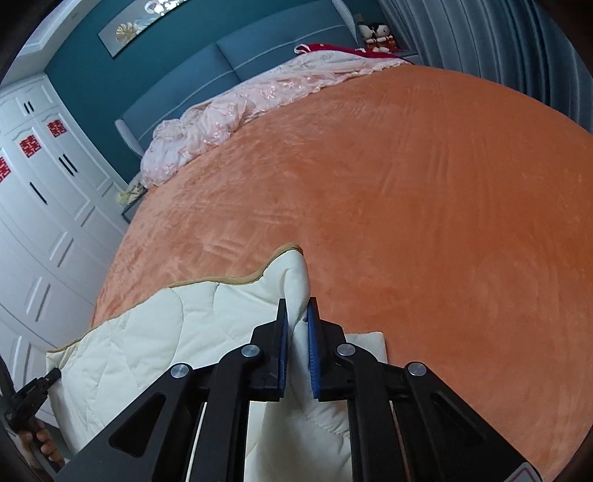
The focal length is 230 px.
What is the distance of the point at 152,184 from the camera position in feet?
3.908

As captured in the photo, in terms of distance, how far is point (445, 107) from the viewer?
414 millimetres

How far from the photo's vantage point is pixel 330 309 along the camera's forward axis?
0.816ft

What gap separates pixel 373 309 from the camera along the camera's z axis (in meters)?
0.225

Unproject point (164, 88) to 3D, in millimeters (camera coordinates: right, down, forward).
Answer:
(-972, -1175, 1144)

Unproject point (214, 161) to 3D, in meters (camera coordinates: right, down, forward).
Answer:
(-0.353, -0.374, 0.872)

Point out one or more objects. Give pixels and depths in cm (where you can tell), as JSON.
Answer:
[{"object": "blue padded headboard", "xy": [259, 56], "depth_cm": 112.9}, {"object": "garment", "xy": [167, 334]}, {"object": "pink rumpled quilt", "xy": [230, 111], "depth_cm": 102.8}, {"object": "bedspread", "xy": [408, 223], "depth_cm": 27.1}]

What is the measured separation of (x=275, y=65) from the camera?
116.9 centimetres

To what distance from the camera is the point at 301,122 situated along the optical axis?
2.276ft

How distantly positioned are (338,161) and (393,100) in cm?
36.8

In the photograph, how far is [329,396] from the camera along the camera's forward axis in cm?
6.4

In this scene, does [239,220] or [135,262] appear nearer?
[239,220]

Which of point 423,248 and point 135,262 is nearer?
point 423,248

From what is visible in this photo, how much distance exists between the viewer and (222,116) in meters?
1.039

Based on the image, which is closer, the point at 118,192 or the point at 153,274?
the point at 153,274

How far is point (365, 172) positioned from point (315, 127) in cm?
34.0

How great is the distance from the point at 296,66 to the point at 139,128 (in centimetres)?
123.6

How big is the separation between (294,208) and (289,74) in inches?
42.14
